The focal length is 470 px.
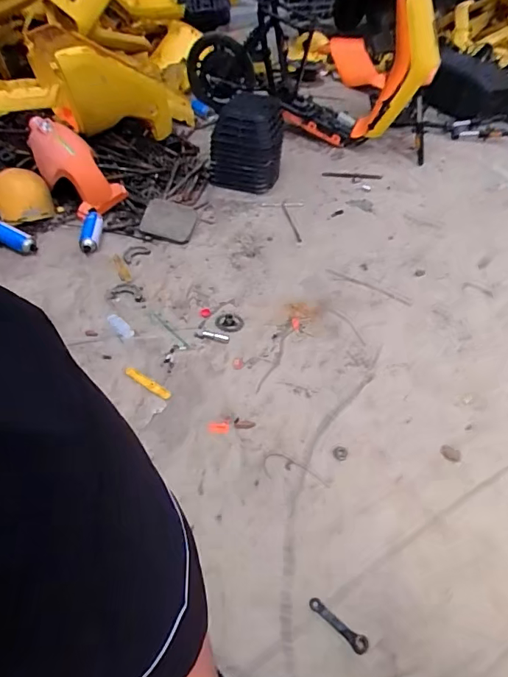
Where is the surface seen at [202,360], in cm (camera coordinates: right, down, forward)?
(-14.6, 6.3, 131.5)

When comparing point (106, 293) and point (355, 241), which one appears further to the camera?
point (355, 241)

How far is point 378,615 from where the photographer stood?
0.895m

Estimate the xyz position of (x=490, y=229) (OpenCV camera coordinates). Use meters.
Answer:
(0.996, -0.460, 1.971)

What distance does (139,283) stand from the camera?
1.477 metres

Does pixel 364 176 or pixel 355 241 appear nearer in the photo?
pixel 355 241

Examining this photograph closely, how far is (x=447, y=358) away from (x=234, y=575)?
0.883 m

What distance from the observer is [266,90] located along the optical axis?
7.554ft

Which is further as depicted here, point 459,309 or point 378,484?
point 459,309

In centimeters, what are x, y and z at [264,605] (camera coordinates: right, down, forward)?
(2.1, 51.3, 90.0)

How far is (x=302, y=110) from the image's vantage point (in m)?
2.337

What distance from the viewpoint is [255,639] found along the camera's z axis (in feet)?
2.808

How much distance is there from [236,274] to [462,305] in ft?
2.561

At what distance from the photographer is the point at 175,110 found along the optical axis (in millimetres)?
2258

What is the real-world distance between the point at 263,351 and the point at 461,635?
79.0 centimetres

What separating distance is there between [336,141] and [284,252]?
1.004 metres

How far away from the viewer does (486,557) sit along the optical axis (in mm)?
996

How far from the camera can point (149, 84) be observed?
182.5 cm

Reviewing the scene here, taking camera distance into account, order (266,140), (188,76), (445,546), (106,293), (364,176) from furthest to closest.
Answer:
(188,76)
(364,176)
(266,140)
(106,293)
(445,546)

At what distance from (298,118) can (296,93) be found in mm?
131

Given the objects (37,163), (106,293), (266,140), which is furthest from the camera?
(266,140)

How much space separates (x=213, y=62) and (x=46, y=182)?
1.119m

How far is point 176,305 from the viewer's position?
145.6 centimetres
